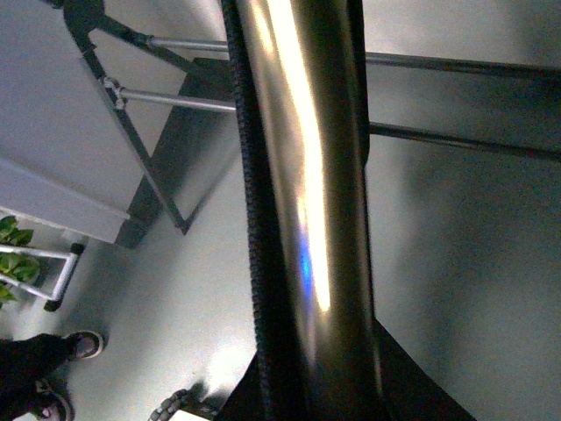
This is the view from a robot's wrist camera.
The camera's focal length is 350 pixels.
Along the viewing direction, how far away is the spot at pixel (337,105), in millimetres? Digits only.
64
How much distance separates the camera from the spot at pixel (415,374), in millimetres? Digits only.
68
How far does the spot at pixel (342,153) lie from the point of view of this shot, in millimetres? Digits only.
65
How far is the spot at pixel (337,105) from the spot at pixel (326,91), in millimetres? Digits only.
3
